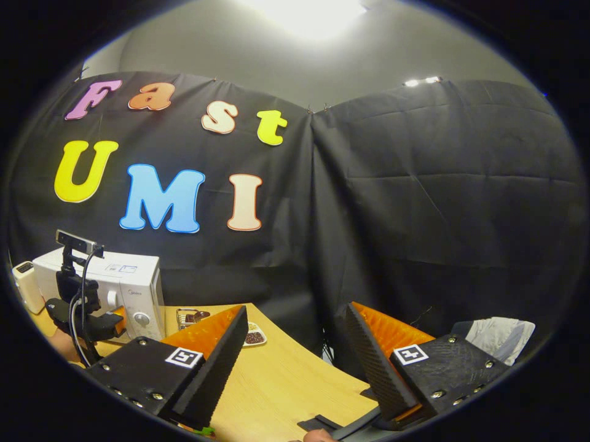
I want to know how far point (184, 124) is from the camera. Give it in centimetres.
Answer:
The estimated depth of point (184, 124) from the camera is 71.3 cm.
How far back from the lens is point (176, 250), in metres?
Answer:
Seen from the camera, point (176, 250) lies at a depth of 0.693 m.
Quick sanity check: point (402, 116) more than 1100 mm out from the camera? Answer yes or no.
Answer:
No.
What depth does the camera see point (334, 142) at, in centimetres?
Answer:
The estimated depth of point (334, 142) from the camera is 99.2 cm.
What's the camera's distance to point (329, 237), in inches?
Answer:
Point (329, 237) is at a depth of 36.4 in.
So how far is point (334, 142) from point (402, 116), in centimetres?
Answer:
The vector from point (334, 142) to point (402, 116) has a length of 41.5 cm.
